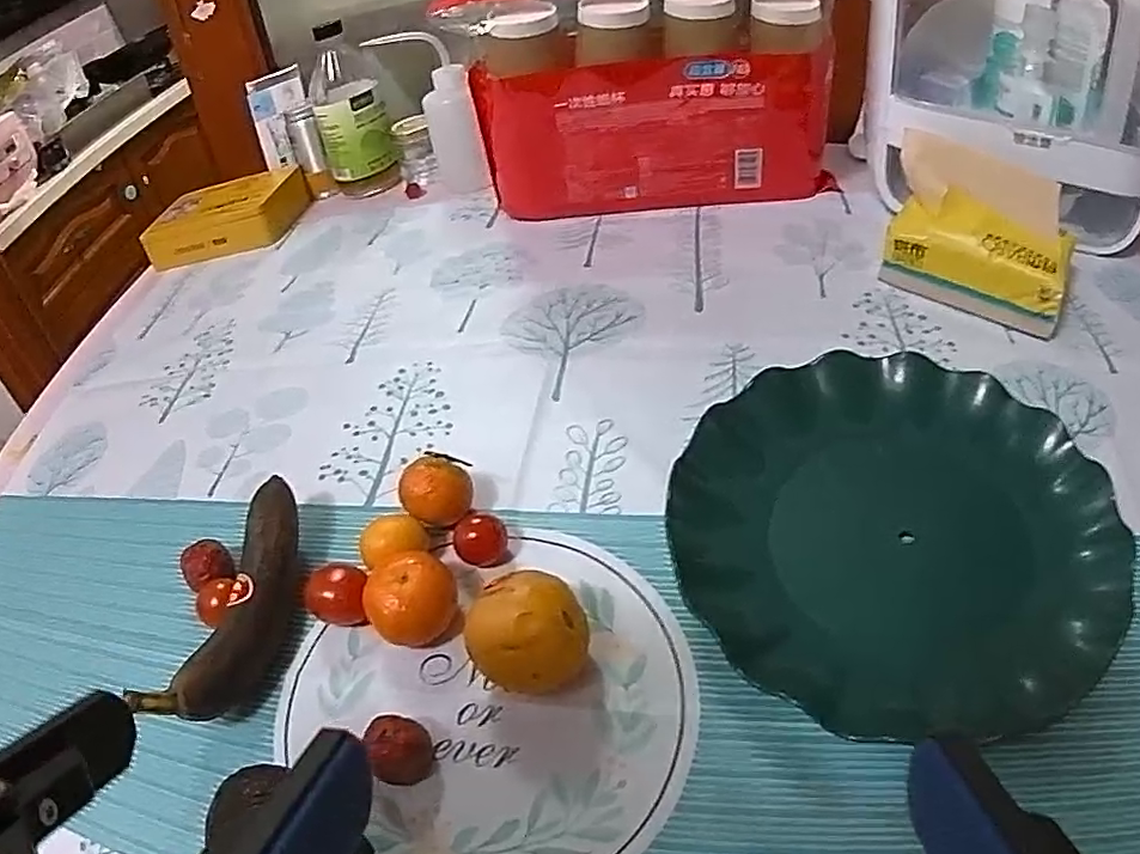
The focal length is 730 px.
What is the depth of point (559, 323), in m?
0.487
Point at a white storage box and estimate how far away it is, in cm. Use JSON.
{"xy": [1026, 69], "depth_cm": 42.3}
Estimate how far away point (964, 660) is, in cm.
30.1
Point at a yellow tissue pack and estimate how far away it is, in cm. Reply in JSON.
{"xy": [979, 267], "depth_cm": 43.5}
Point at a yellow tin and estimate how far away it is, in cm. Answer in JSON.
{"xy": [225, 219], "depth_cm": 60.5}
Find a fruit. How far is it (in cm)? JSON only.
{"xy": [526, 632], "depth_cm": 28.8}
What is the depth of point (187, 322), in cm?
56.1
